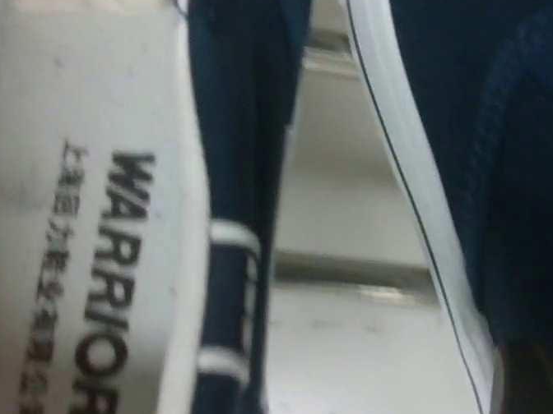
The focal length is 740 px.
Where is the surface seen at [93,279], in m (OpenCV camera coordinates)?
(-0.035, 0.014, 0.149)

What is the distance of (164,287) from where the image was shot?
149 millimetres

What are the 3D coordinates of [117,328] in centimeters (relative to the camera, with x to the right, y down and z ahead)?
(-3.0, 2.3, 14.6)

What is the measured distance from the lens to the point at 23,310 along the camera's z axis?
0.479 ft

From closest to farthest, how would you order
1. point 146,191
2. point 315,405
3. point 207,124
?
1. point 207,124
2. point 146,191
3. point 315,405

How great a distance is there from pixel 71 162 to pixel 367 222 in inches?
4.96

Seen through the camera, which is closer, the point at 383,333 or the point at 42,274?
the point at 42,274

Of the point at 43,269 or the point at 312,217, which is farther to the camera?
the point at 312,217

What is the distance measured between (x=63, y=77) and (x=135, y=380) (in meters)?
0.06

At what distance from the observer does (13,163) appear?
0.508 feet

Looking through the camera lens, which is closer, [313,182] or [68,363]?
[68,363]

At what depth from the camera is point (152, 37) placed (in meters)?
0.17

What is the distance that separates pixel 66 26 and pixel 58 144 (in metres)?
0.03

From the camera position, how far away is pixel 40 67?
6.39 inches

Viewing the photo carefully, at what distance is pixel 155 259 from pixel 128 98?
35 millimetres

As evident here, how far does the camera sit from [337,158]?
26.6 centimetres

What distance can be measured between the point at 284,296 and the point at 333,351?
0.03 meters

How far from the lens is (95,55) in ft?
0.54

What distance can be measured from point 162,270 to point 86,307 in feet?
0.05

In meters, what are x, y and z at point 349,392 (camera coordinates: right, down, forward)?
(0.025, 0.064, 0.255)

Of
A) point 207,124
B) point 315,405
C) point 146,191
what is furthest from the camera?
point 315,405

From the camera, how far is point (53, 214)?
15.2cm

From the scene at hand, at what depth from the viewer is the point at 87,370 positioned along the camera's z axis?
0.14 meters
